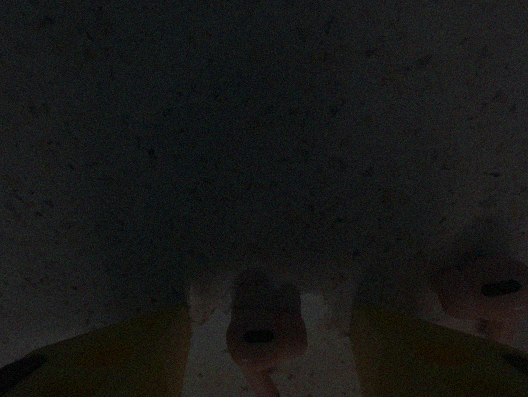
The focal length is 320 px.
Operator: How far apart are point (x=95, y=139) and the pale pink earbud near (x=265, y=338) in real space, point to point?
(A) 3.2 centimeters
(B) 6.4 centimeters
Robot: B
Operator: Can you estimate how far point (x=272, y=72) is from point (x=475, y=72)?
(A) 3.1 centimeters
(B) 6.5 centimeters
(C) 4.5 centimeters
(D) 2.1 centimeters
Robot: C
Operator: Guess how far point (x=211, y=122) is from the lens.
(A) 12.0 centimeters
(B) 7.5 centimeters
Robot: B
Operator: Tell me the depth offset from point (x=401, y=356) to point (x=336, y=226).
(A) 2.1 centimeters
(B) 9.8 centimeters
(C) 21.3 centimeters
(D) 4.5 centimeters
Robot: A
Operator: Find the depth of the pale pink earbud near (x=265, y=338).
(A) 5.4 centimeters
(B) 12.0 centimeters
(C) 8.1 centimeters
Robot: C
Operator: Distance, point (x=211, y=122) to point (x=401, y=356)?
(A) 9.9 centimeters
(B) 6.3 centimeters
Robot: B
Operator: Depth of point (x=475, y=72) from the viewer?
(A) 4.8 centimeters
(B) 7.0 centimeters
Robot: B
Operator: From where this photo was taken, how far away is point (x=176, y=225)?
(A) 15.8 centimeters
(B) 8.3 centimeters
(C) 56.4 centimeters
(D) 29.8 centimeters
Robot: B
